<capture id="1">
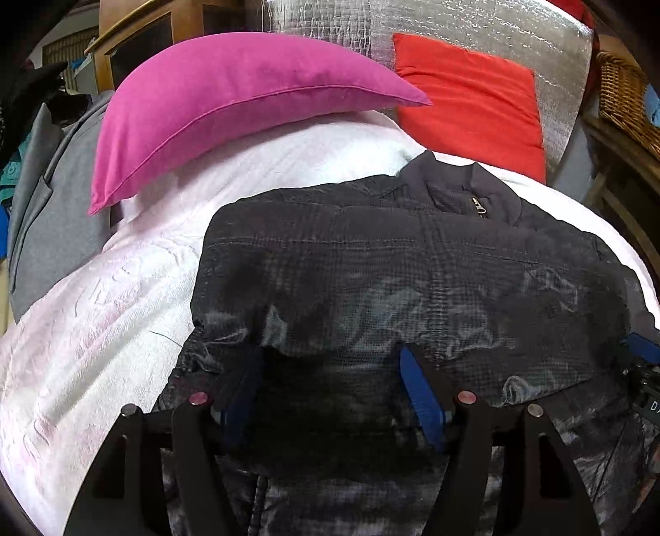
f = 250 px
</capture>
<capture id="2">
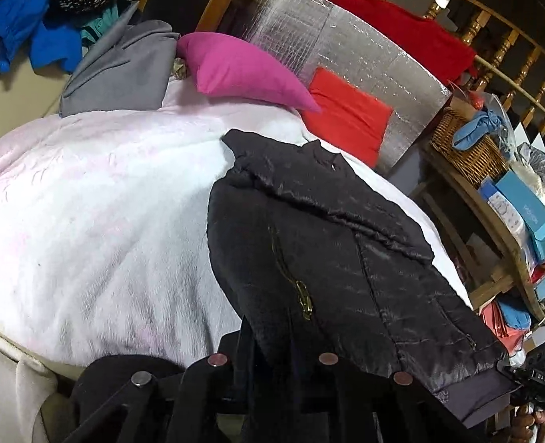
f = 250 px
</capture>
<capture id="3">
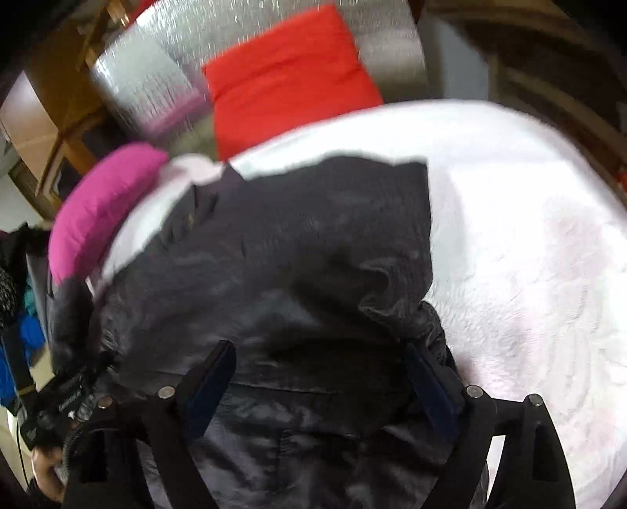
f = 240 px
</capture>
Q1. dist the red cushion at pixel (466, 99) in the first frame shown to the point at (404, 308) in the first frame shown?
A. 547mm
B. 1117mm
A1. A

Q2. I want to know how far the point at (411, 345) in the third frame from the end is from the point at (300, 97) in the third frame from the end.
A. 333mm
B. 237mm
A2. B

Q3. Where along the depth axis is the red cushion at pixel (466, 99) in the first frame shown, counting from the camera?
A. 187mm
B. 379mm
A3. B

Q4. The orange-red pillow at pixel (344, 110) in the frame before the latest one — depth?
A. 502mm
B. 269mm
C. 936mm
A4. C

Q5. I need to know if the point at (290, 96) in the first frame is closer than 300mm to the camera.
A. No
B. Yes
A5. B

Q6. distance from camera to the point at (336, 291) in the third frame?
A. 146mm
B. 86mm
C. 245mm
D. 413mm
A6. A

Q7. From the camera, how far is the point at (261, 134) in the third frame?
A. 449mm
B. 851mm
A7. A

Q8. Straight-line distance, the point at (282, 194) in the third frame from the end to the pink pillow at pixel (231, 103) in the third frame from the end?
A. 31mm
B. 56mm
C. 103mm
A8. C

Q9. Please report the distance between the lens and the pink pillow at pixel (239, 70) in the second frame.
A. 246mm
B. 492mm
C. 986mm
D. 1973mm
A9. B

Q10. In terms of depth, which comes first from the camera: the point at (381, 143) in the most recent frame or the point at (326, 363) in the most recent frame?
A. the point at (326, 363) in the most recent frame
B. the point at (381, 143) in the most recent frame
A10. A

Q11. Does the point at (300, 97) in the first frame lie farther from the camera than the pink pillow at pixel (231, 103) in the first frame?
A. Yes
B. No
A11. A

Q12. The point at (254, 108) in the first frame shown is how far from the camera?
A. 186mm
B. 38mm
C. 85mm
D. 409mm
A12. A

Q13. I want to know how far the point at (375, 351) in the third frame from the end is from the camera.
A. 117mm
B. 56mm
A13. A

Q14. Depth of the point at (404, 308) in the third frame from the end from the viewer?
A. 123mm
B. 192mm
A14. A

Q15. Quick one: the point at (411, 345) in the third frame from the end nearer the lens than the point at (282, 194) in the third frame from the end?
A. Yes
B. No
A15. A

